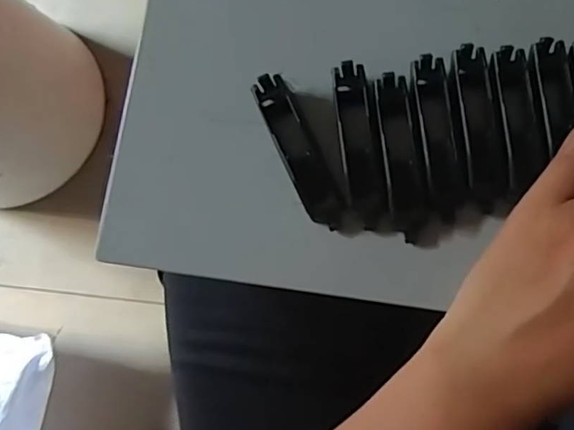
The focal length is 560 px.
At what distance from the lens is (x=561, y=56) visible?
23.5cm

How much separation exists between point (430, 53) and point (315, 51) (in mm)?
58

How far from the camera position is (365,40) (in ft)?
0.859

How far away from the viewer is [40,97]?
80.9 cm

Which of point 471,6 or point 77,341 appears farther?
point 77,341

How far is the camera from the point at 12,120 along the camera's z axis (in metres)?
0.767

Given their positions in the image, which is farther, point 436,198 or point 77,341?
point 77,341

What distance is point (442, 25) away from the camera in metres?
0.253

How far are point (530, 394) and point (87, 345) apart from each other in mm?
814

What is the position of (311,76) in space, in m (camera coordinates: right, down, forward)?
(0.013, -0.068, 0.271)

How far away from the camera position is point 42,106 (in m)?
0.815

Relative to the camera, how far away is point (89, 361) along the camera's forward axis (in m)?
0.938

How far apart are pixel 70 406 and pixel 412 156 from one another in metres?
0.837

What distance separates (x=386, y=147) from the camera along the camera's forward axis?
244mm

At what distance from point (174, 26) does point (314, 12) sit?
69 millimetres

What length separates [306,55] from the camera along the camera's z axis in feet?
0.905

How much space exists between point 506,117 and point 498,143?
1.2 centimetres

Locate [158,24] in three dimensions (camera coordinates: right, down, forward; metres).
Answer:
(-0.061, -0.095, 0.284)

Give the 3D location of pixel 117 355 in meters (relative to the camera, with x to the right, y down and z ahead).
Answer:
(-0.251, 0.213, 0.969)

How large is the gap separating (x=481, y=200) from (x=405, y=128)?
51 millimetres
